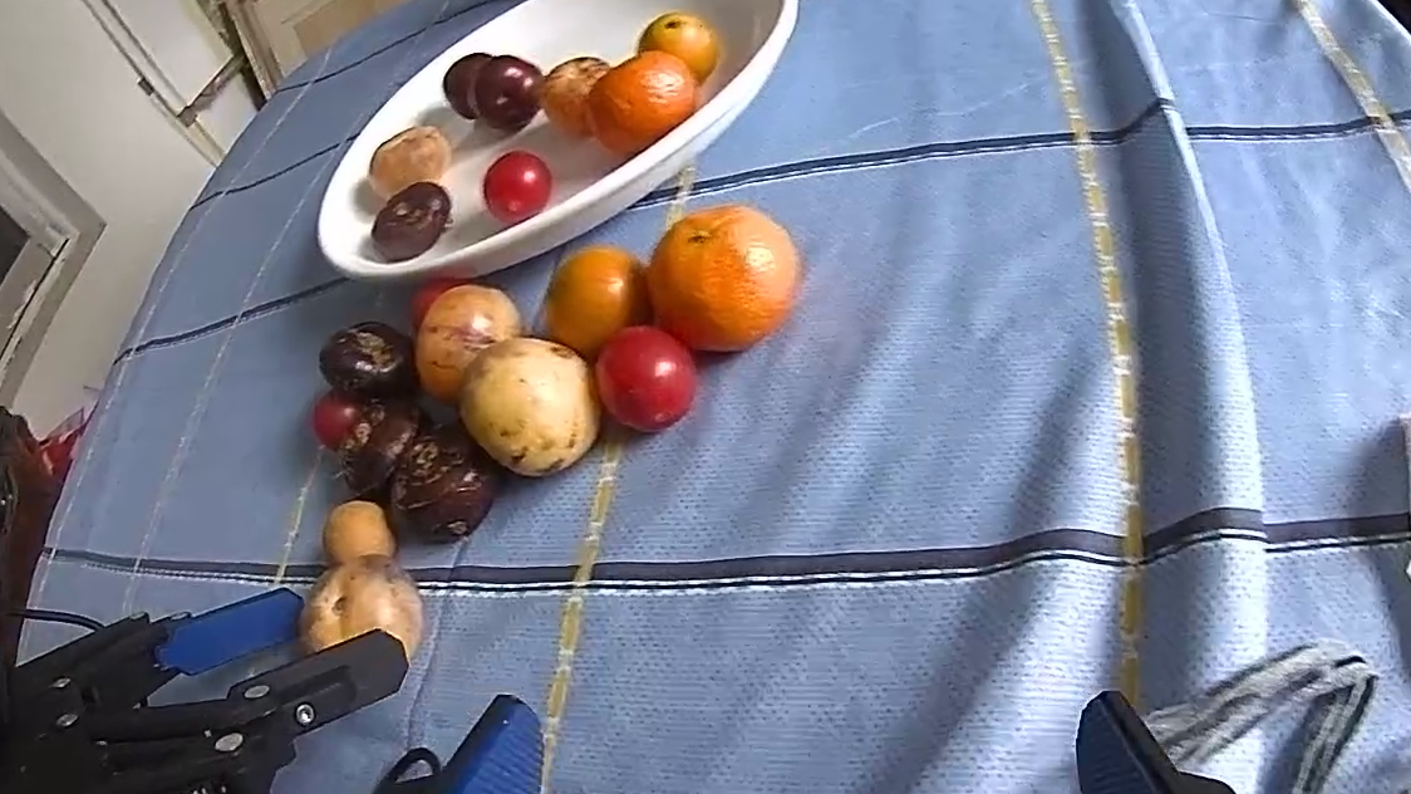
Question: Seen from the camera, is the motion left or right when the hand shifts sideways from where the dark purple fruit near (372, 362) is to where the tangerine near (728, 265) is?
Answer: Right.

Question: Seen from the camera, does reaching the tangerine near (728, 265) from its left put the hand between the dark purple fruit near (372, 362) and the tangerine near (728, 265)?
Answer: Yes.

